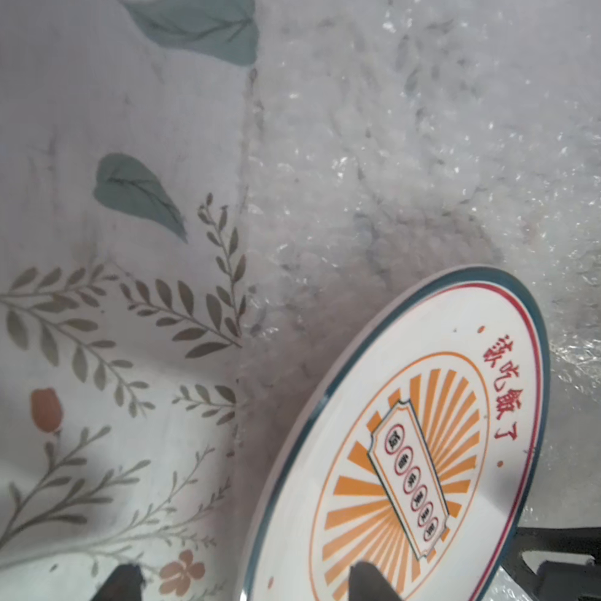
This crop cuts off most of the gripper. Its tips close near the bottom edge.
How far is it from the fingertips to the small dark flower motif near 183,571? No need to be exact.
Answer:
3 centimeters
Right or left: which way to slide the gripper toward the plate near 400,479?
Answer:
right
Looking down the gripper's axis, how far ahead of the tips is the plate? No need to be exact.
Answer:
6 centimeters
